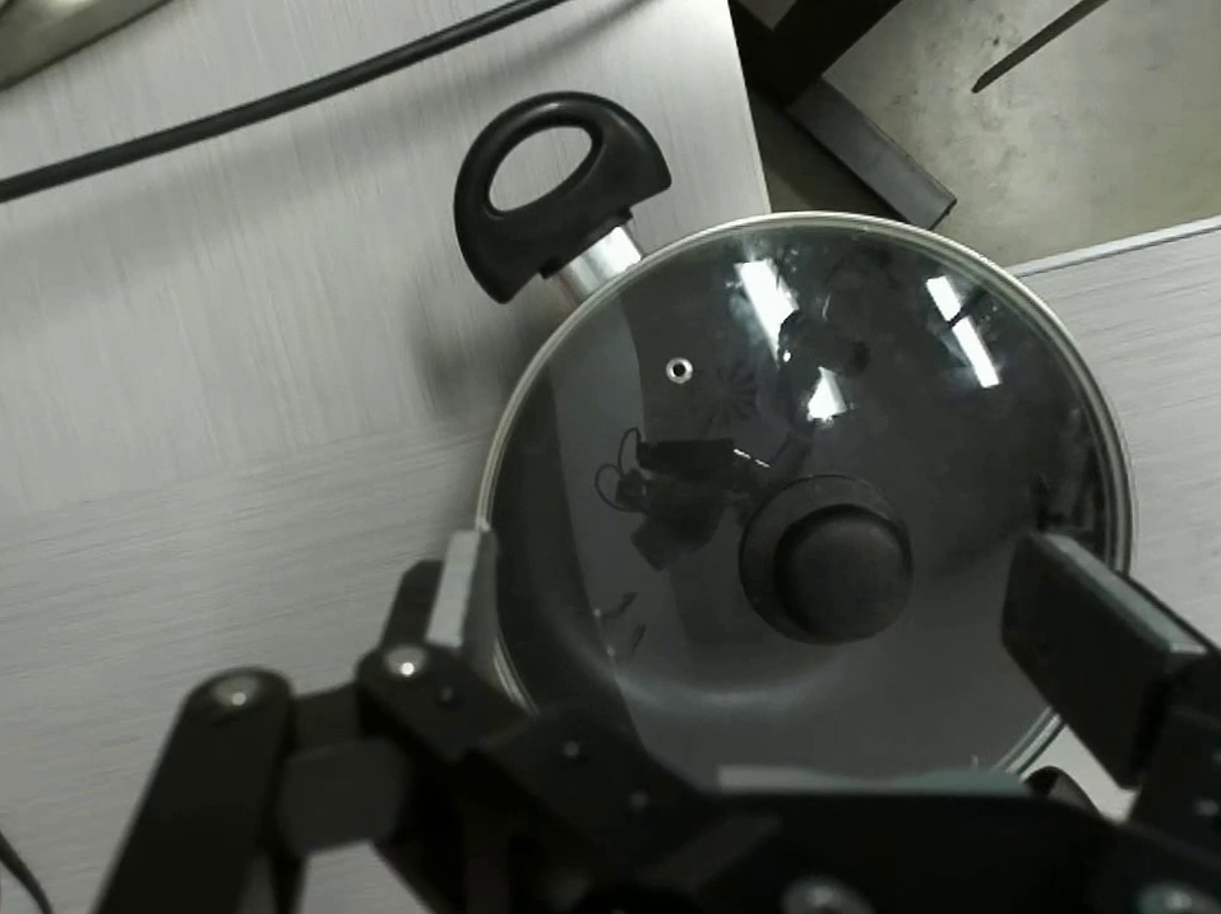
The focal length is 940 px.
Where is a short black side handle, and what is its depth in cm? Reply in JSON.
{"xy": [620, 158], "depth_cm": 34.9}
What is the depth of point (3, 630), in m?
0.477
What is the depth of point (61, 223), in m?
0.456
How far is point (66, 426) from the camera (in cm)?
46.7
